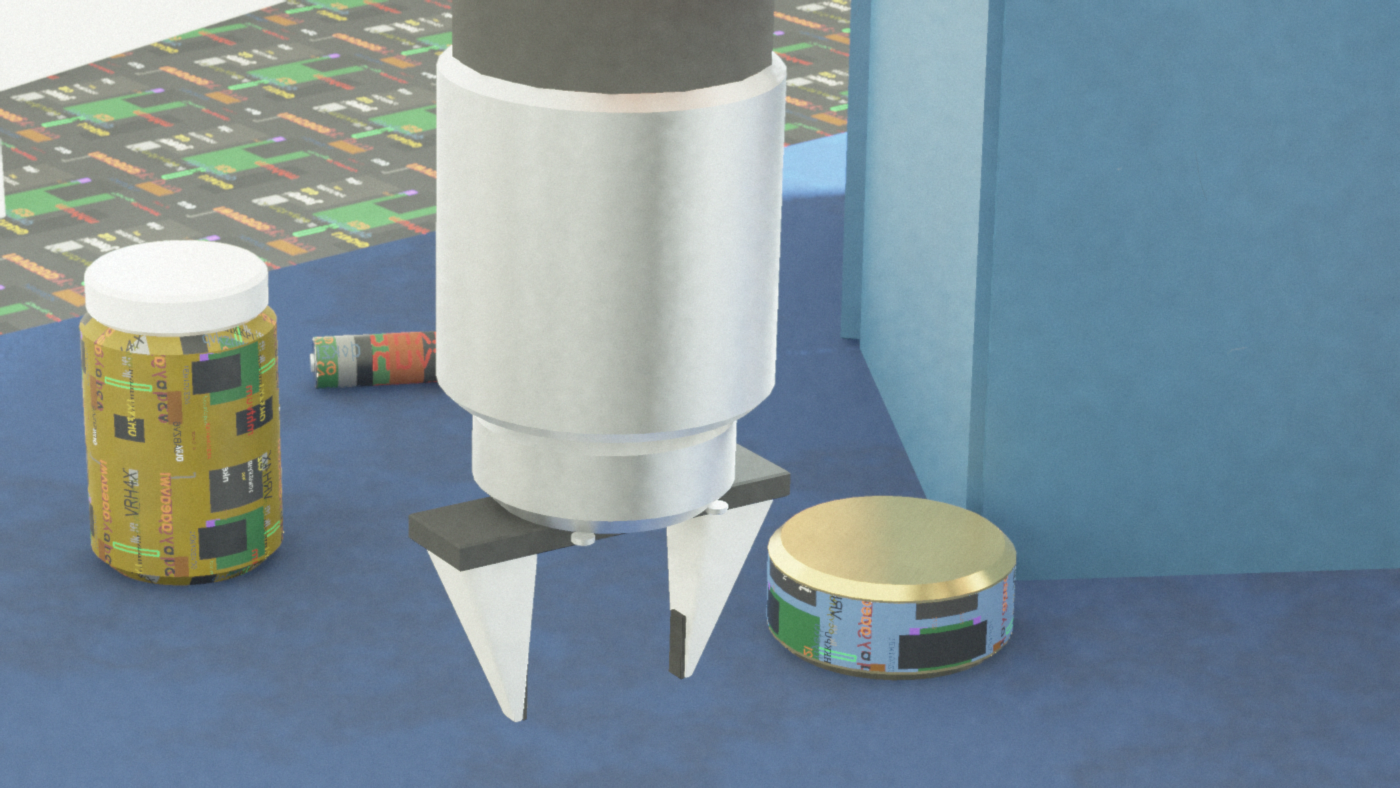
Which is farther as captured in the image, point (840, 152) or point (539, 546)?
point (840, 152)

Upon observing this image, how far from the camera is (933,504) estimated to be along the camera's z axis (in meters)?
1.216

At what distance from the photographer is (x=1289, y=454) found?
123.6cm

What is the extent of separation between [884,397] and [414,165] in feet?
10.166

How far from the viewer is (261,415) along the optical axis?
121.8 centimetres

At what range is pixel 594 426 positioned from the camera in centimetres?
70.9

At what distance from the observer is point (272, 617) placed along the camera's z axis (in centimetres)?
120.4

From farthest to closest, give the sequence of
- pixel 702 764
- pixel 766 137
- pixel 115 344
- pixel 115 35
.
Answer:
pixel 115 35 > pixel 115 344 > pixel 702 764 > pixel 766 137

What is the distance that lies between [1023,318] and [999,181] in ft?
0.168

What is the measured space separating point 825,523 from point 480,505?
46.5 centimetres

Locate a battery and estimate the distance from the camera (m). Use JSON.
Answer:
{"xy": [374, 359], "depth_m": 1.404}

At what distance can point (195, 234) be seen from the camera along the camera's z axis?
4183mm

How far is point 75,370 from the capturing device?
4.685 ft

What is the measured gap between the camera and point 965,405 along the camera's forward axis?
122.9 centimetres

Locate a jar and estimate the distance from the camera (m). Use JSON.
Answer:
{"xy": [181, 412], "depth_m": 1.198}

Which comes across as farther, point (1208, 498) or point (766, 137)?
point (1208, 498)

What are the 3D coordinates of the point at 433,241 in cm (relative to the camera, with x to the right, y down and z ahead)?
(-12.2, -7.0, 159.1)

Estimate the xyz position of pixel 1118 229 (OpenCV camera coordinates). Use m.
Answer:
(0.145, -0.057, 1.198)

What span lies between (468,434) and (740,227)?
0.669 meters
